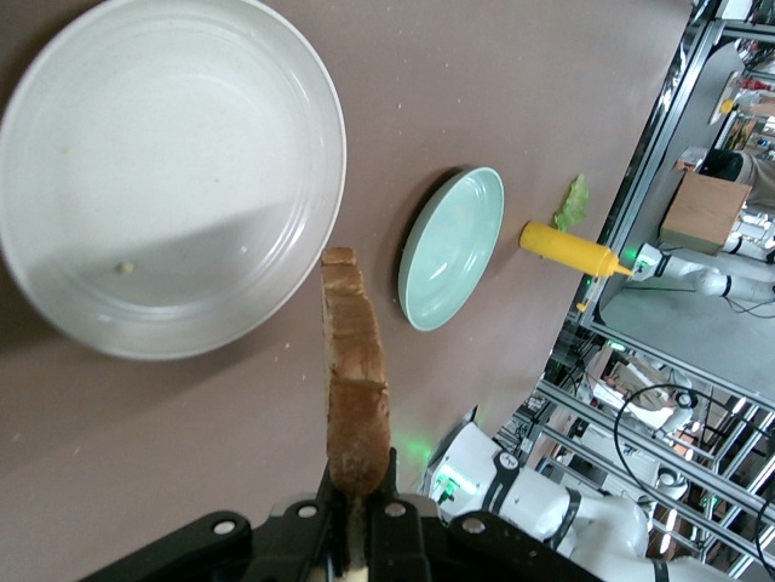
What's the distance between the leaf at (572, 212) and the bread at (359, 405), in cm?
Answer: about 92.6 cm
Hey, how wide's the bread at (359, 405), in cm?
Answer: about 1.6 cm
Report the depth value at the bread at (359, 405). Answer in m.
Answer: about 0.125 m
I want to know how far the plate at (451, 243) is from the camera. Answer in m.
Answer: about 0.571 m
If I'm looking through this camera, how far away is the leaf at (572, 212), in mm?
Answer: about 948 mm
